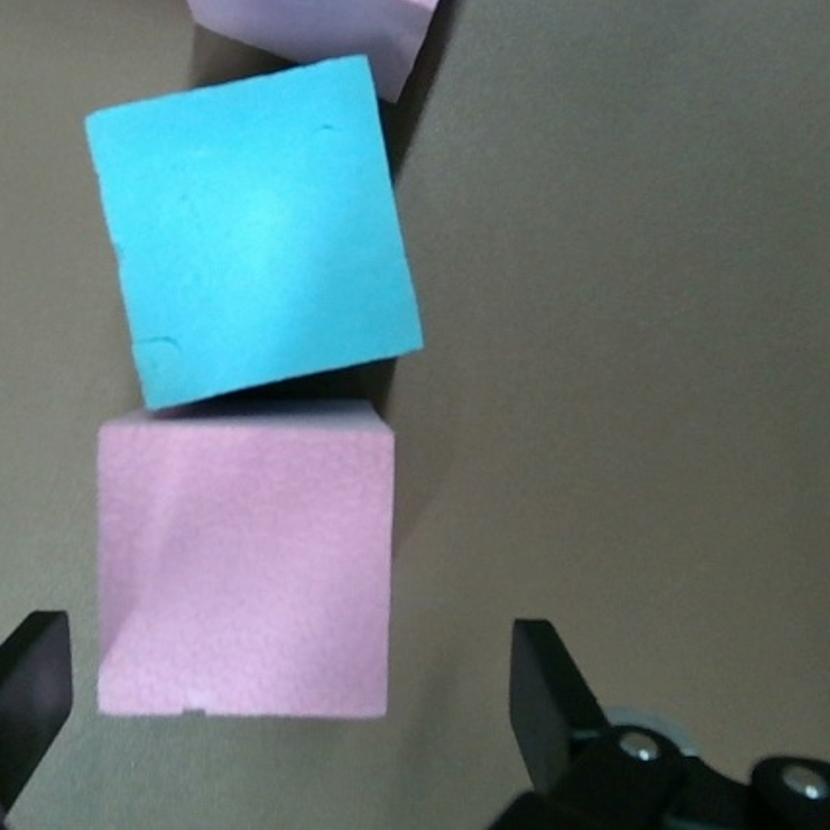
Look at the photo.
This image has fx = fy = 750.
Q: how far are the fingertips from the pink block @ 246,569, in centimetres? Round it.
3
